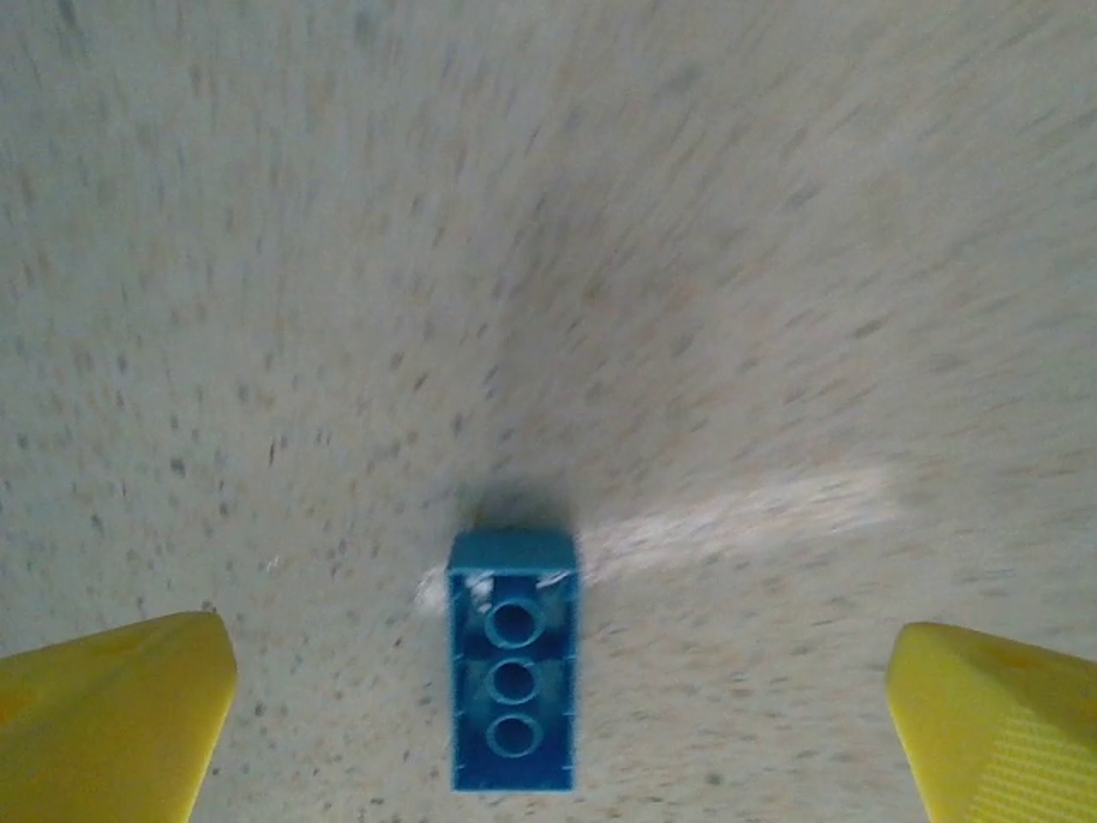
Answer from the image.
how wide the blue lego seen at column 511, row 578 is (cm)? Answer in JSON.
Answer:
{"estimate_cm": 3.0}
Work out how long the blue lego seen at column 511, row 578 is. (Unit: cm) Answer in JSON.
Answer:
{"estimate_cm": 6.6}
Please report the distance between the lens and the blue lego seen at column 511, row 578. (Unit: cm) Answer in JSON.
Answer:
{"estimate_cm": 15.8}
